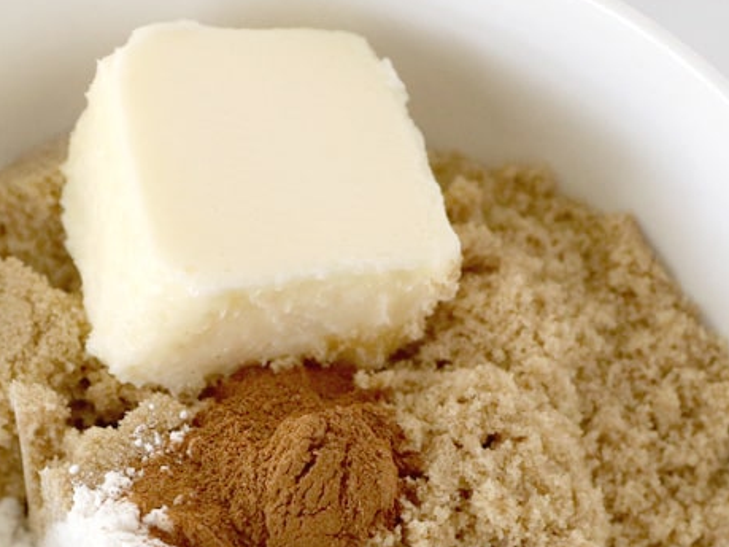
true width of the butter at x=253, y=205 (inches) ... 2
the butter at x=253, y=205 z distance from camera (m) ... 0.31
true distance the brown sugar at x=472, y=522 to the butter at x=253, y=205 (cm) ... 5
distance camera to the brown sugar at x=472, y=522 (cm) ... 30
